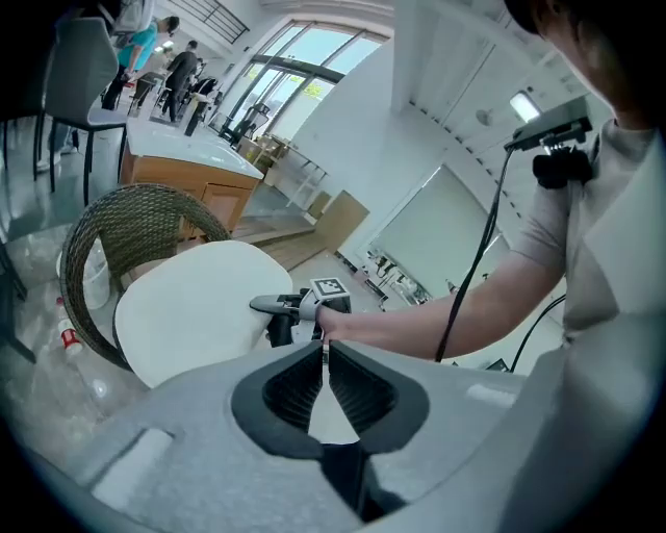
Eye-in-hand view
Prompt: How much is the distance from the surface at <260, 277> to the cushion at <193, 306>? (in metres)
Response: ~0.17 metres.

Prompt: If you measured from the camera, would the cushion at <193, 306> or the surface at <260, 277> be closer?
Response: The cushion at <193, 306>.

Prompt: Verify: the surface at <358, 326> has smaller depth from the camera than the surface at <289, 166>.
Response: Yes.

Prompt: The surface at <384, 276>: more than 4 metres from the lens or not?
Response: No.

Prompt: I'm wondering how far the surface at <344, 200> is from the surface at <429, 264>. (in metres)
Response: ~1.95 metres.

